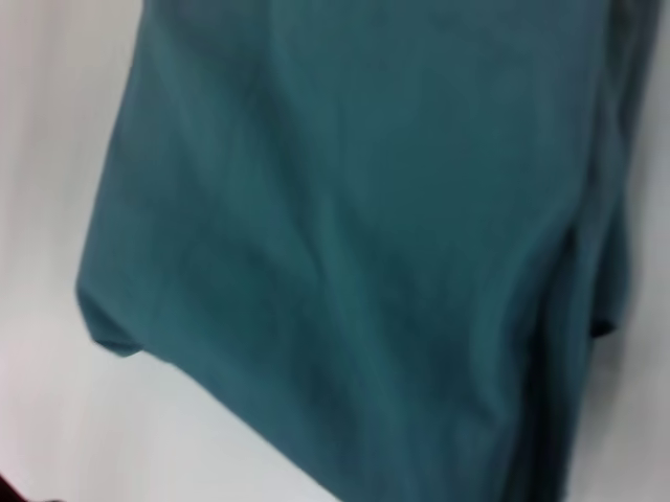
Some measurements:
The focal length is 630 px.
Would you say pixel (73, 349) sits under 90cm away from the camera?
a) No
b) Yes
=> b) Yes
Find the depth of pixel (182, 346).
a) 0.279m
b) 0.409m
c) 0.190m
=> a) 0.279m
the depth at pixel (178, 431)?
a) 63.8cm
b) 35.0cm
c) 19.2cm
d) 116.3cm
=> b) 35.0cm
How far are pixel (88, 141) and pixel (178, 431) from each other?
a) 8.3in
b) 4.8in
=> a) 8.3in
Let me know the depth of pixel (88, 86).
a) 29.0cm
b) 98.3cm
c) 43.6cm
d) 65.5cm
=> c) 43.6cm
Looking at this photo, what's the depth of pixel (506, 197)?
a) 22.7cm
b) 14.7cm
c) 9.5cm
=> a) 22.7cm
